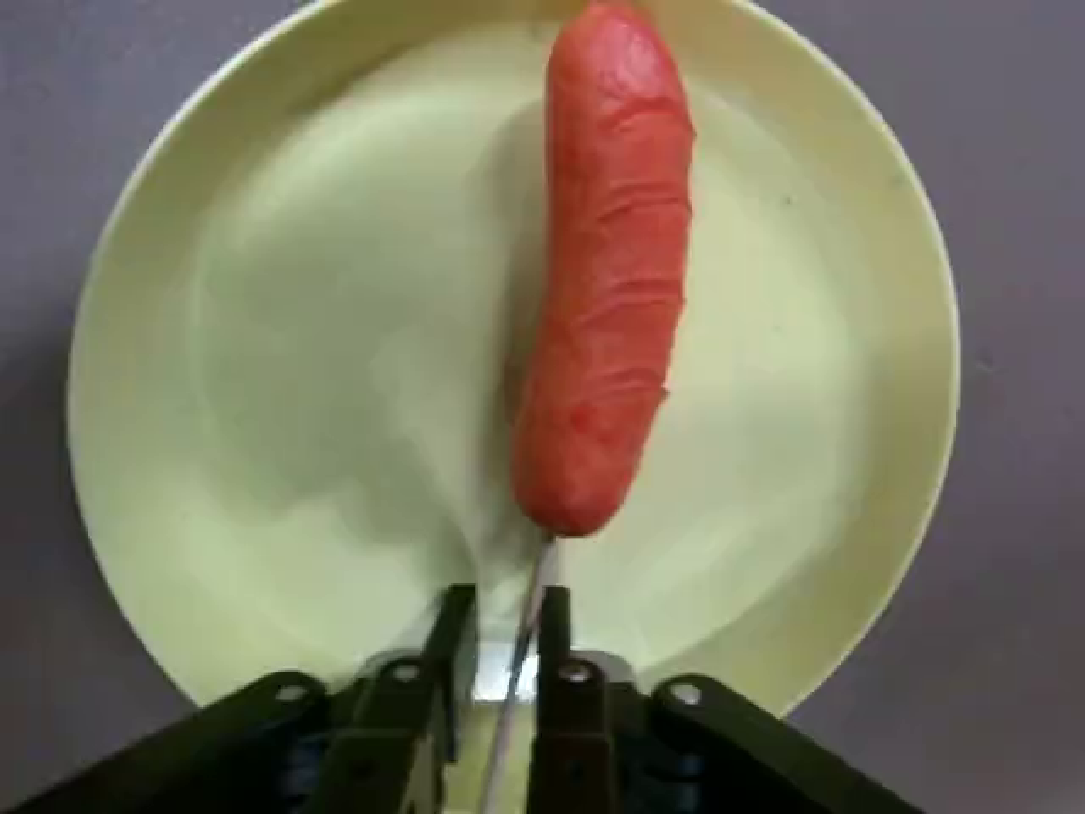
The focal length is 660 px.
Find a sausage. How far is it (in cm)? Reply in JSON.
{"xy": [611, 272], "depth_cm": 11.4}
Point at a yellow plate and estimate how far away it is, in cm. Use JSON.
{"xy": [304, 338], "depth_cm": 13.6}
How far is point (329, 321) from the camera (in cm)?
13.7
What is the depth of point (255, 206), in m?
0.126
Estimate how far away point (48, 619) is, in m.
0.144
